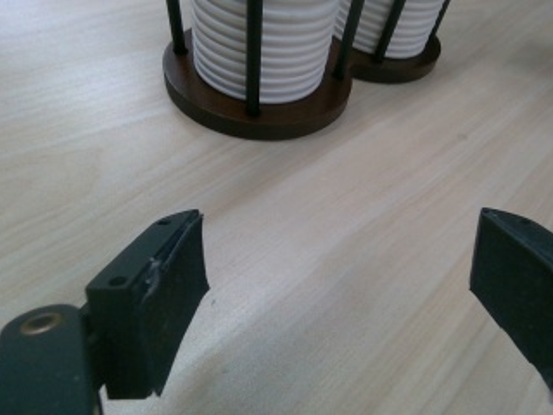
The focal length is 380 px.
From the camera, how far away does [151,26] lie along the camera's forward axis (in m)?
0.250

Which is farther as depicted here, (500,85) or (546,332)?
(500,85)

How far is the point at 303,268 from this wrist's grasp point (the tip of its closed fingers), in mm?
42

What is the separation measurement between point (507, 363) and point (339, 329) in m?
0.066

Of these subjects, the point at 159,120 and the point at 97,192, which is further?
the point at 159,120

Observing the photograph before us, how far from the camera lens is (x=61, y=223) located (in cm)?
15.1

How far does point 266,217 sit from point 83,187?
7.8cm

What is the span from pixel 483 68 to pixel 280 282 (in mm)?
250

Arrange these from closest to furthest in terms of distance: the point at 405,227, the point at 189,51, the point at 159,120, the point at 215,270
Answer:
the point at 215,270 < the point at 405,227 < the point at 159,120 < the point at 189,51

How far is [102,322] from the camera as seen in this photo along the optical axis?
66 mm

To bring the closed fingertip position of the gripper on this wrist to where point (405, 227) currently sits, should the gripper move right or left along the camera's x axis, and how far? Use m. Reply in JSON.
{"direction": "right", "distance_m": 0.042}

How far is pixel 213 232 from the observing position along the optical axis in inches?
6.16

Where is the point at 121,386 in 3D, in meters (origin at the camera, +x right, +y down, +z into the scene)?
(-0.028, 0.032, 0.069)

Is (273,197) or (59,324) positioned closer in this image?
(59,324)

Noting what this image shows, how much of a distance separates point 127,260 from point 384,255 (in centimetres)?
11.5

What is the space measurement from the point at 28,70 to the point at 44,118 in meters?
0.042

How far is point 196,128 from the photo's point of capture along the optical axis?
194 millimetres

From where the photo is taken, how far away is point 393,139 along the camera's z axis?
8.26 inches

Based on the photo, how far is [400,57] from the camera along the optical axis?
242 millimetres

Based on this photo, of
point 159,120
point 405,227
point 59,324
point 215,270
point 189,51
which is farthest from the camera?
point 189,51

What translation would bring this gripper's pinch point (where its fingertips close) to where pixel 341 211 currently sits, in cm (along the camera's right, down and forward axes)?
(1.2, -0.6, 5.9)

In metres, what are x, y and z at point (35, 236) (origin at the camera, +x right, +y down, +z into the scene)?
(-0.090, 0.011, 0.146)

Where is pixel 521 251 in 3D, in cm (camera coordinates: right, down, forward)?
(5.1, 0.9, 7.5)

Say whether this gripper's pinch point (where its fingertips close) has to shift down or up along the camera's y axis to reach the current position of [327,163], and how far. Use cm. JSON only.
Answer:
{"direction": "up", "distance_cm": 3.0}

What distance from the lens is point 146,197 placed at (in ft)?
0.536

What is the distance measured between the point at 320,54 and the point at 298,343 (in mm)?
142

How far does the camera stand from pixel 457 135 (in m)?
0.220
